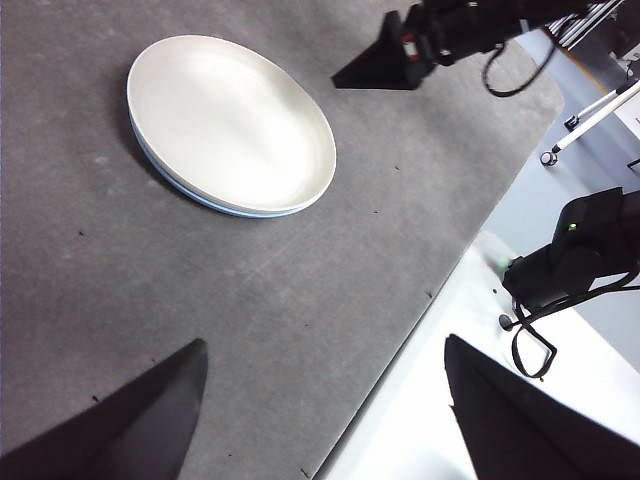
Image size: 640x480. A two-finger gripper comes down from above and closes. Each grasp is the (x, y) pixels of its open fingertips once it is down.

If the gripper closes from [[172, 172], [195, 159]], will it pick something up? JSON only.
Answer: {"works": false, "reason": "slips"}

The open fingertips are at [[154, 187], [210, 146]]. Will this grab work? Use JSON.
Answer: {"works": true}

